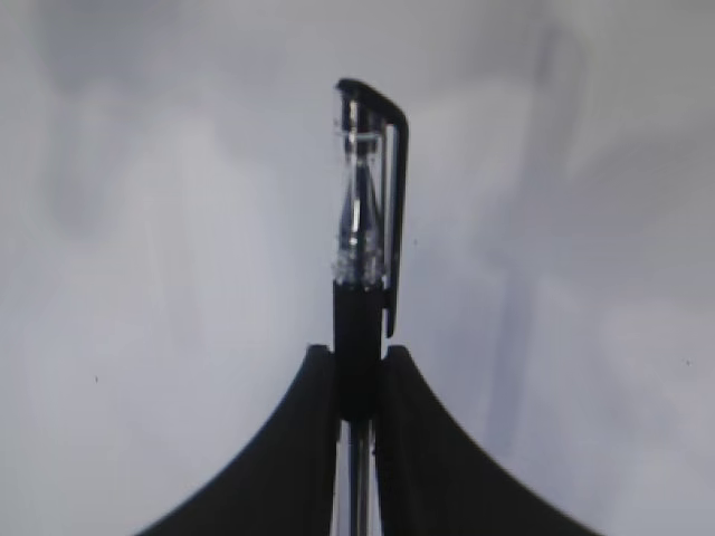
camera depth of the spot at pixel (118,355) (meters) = 0.203
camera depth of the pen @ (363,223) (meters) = 0.101
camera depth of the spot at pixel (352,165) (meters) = 0.097
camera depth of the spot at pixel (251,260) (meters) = 0.192
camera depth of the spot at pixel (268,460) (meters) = 0.076
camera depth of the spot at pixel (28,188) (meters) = 0.185
